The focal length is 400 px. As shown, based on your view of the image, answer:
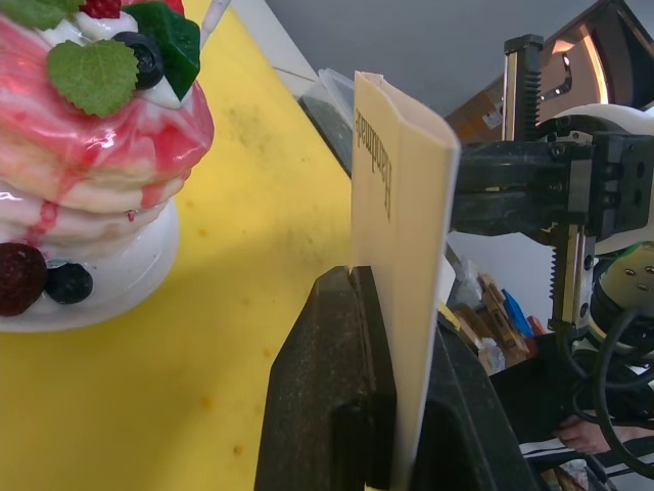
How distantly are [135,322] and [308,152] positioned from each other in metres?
0.25

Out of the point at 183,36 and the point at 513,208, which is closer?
the point at 183,36

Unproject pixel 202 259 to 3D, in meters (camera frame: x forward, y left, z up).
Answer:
(0.189, 0.056, -0.008)

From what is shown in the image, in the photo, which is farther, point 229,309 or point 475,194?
point 229,309

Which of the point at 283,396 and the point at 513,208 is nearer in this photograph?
the point at 283,396

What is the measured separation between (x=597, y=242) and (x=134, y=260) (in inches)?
6.88

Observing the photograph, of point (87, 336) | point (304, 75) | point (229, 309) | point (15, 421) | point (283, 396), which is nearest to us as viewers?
point (283, 396)

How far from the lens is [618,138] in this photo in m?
0.13

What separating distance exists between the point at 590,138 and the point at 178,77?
143 millimetres

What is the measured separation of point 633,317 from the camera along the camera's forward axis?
23.0 cm

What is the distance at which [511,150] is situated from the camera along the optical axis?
0.437 feet

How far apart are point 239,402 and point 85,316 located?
68 mm

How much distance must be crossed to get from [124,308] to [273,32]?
0.53 m

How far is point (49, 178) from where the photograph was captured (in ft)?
0.33

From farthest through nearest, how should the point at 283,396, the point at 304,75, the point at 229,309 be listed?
the point at 304,75 → the point at 229,309 → the point at 283,396

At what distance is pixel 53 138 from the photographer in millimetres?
92

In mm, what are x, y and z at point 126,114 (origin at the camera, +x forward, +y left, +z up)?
(102, 50, 32)

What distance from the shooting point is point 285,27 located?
2.308 feet

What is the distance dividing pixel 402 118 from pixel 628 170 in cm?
11.8

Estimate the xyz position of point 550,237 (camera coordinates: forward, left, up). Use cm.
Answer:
(15.1, -8.4, 0.1)

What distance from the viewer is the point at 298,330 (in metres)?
0.07

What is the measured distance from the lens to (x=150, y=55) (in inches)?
3.99

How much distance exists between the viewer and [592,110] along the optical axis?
0.17 metres
